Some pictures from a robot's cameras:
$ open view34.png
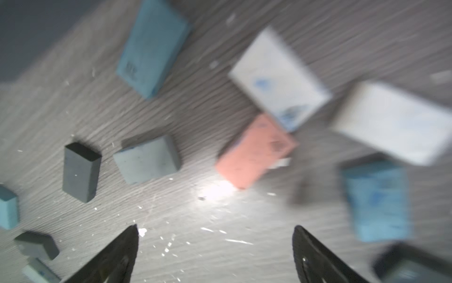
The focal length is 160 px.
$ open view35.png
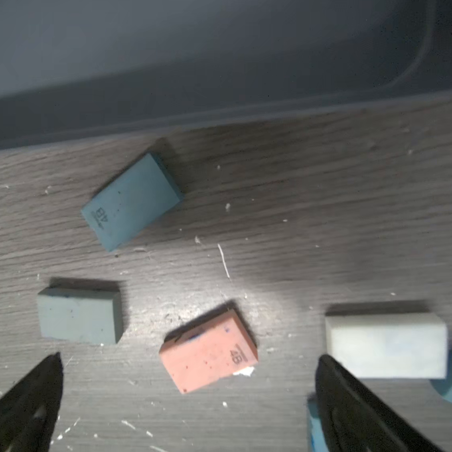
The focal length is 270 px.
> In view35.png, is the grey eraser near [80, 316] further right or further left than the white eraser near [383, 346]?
Left.
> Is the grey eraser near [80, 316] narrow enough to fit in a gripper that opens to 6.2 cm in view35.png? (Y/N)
Y.
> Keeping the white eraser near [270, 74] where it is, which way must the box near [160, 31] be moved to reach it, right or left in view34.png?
Right.
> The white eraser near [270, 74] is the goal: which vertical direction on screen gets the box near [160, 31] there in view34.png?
Down.
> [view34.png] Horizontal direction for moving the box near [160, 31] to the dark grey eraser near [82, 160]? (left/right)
Left.
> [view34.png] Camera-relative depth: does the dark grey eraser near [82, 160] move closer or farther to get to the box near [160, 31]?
Closer.
